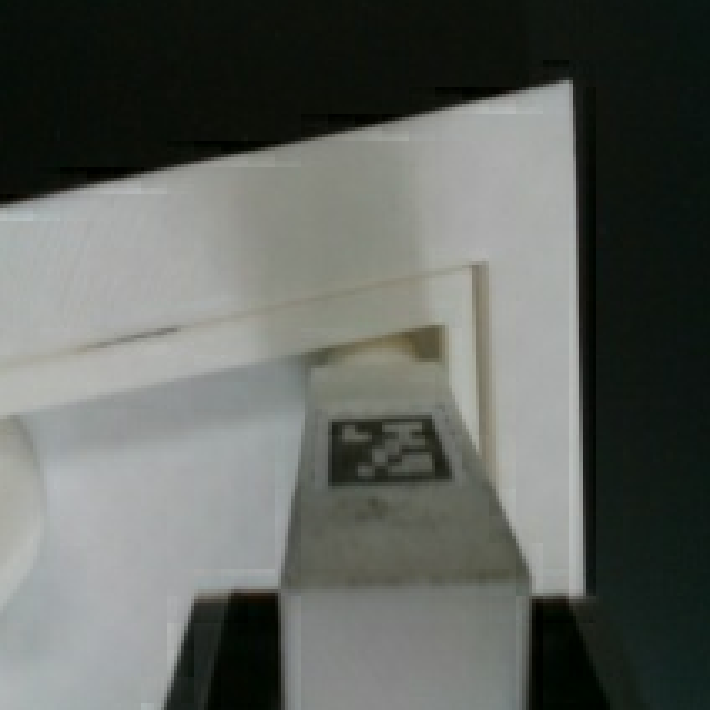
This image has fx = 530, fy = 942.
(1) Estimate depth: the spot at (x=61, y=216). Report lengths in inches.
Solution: 4.7in
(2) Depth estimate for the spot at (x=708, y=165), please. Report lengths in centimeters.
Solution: 14.6cm
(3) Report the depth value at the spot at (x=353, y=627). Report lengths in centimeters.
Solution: 6.3cm
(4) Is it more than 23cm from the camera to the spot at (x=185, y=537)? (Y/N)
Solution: N
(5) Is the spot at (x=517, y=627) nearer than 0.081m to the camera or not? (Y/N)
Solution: Y
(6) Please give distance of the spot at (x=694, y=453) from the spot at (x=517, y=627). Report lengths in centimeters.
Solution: 12.3cm
